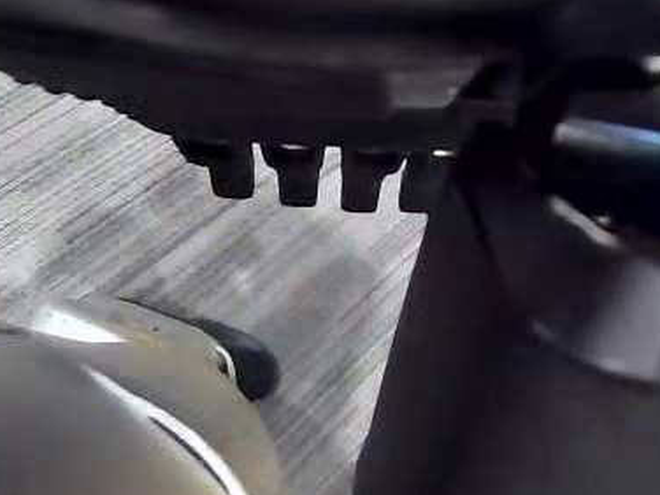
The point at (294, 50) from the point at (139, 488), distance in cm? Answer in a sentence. The Euclidean distance from the point at (294, 50) to the point at (139, 488) measures 7.1 centimetres.
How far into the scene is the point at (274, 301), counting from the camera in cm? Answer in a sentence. The point at (274, 301) has a depth from the camera of 60.4 centimetres.
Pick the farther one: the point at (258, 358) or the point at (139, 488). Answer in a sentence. Between the point at (139, 488) and the point at (258, 358), the one that lies farther from the camera is the point at (258, 358).
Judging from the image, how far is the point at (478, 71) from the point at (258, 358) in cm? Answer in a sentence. Between the point at (478, 71) and the point at (258, 358), the distance is 54.3 centimetres.
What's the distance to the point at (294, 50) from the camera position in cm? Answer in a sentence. The distance between the lens and the point at (294, 50) is 5.0 centimetres.
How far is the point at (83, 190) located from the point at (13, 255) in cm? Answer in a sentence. Measured in 3D, the distance from the point at (83, 190) to the point at (13, 255) is 9.5 centimetres.
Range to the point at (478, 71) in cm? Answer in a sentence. Relative to the camera, the point at (478, 71) sits at a depth of 5.5 centimetres.
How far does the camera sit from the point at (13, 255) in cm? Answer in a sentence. The estimated depth of the point at (13, 255) from the camera is 54.9 centimetres.
